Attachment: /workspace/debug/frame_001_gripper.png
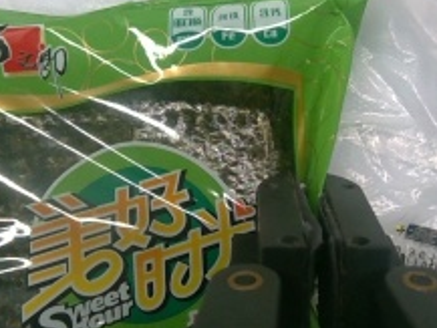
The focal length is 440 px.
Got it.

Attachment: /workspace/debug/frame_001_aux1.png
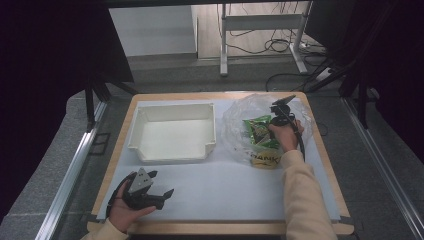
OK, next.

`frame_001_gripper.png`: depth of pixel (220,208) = 92 mm
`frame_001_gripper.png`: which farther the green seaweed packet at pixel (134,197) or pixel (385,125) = Pixel (385,125)
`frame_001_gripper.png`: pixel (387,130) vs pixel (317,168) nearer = Pixel (317,168)
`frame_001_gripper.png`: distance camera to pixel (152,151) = 95 mm
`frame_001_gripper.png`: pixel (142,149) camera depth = 95 mm
